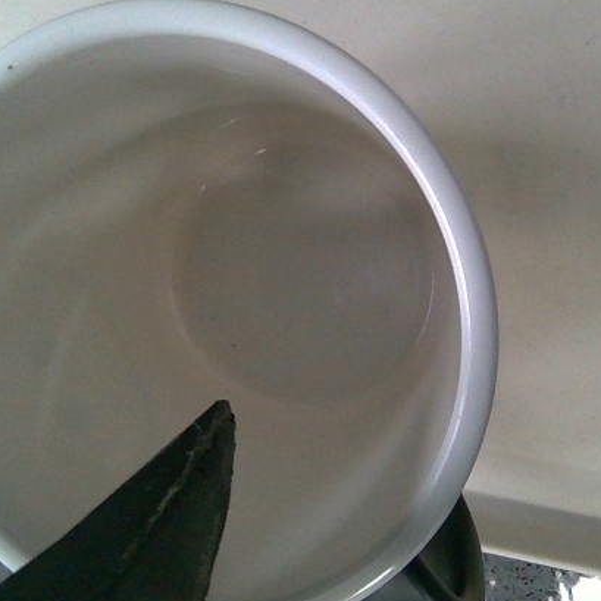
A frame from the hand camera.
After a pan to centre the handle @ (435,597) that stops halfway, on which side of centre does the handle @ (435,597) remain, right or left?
right

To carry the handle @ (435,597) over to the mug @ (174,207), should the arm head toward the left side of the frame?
yes

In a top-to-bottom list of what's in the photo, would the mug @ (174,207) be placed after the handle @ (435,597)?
no

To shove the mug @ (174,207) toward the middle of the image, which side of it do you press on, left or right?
left

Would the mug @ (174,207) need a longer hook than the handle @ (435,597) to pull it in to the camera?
yes

